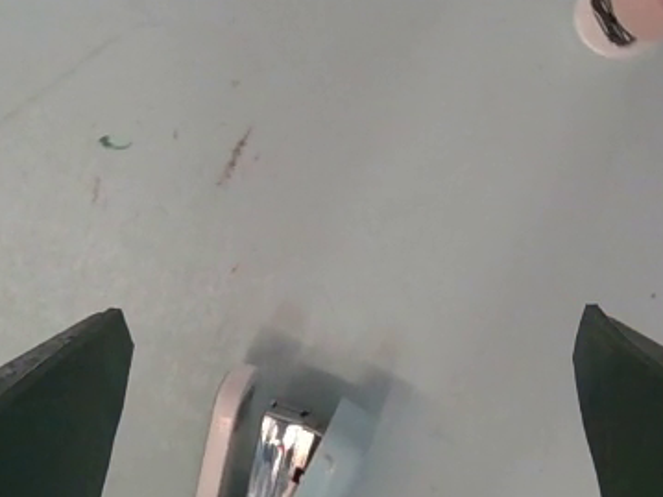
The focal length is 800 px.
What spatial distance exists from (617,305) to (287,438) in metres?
0.121

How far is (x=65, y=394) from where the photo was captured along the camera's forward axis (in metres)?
0.118

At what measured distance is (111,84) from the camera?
284mm

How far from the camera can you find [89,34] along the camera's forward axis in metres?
0.282

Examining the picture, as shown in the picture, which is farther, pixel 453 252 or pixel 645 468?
pixel 453 252

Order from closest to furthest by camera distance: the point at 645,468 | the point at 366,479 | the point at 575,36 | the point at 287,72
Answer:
the point at 645,468 < the point at 575,36 < the point at 287,72 < the point at 366,479

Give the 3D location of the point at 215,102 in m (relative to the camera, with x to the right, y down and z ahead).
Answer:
(-0.040, -0.051, 0.278)

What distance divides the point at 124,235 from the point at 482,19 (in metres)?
0.149

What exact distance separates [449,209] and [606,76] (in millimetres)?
66

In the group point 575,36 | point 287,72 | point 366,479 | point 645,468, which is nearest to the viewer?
point 645,468

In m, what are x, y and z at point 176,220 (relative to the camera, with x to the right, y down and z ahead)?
(-0.056, -0.010, 0.291)

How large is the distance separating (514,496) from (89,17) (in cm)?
22.8

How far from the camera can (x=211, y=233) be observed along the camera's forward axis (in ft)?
0.950

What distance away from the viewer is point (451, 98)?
0.260 metres

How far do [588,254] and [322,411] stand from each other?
11.1 centimetres

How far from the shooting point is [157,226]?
29.3cm

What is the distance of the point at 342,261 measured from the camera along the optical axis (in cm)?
28.1

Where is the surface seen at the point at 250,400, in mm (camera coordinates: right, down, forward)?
(-30, 56, 295)

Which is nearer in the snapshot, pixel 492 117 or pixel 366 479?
pixel 492 117

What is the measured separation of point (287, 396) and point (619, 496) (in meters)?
0.186

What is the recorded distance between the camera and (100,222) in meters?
0.298

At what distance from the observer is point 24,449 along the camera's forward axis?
10.3cm

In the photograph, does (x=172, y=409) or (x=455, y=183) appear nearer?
(x=455, y=183)
